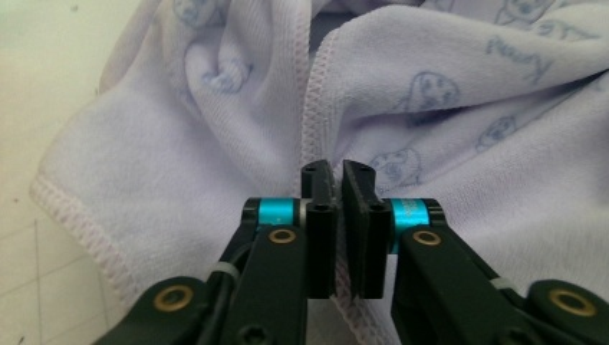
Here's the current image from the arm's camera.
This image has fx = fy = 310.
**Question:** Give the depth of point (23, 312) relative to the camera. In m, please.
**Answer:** 0.104 m.

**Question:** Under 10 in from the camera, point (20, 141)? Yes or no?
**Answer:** Yes.

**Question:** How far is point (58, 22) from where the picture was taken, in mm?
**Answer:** 208 mm.

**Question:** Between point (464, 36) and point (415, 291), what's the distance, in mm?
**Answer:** 91 mm.

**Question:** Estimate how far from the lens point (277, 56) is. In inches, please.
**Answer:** 4.0 in.

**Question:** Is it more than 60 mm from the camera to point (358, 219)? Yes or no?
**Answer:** Yes.

